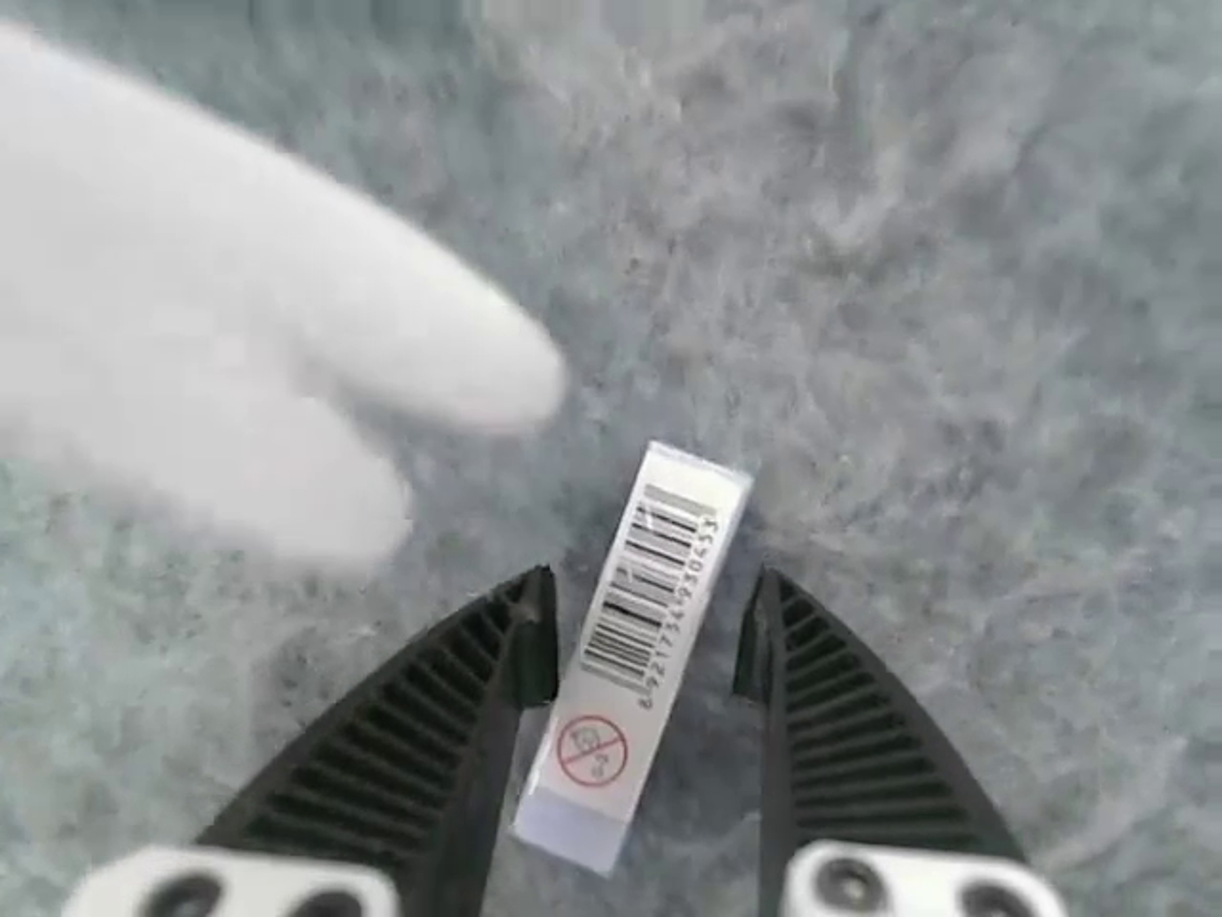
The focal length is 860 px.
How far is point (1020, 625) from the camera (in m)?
0.131
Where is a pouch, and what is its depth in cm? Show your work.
Location: (230, 363)
Endpoints: (140, 505), (304, 162)
Span in pixels = sqrt((304 - 140)**2 + (505 - 162)**2) = 380 px
Real span ~ 6.4 cm
Distance = focal length * real span / span in pixels = 860 * 6.4 / 380 = 14.5 cm
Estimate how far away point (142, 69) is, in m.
0.151
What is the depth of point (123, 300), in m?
0.148
